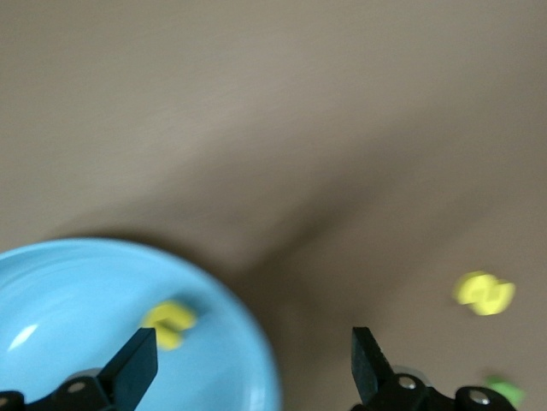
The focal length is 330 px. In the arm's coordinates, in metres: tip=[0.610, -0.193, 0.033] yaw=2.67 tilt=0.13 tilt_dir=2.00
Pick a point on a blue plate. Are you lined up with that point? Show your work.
Blue plate: pixel (77, 295)
Spot straight below the gripper: (252, 300)
Offset right in the picture ≈ -0.097 m
Offset up in the picture ≈ 0.012 m
Picture right, in the arm's axes = (cos(yaw), sin(yaw)) = (cos(2.67), sin(2.67)) = (-0.891, 0.454)
Picture up, in the arm's axes = (-sin(yaw), cos(yaw)) = (-0.454, -0.891)
Move = offset right × picture right + offset up × picture up = -0.097 × (-0.891, 0.454) + 0.012 × (-0.454, -0.891) = (0.081, -0.055) m
Target = tip + move = (0.610, -0.193) + (0.081, -0.055) = (0.691, -0.248) m
Length of the move = √(0.081² + (-0.055)²) = 0.098 m
Lined up (within 0.02 m)? 0.098 ≥ 0.02, so no
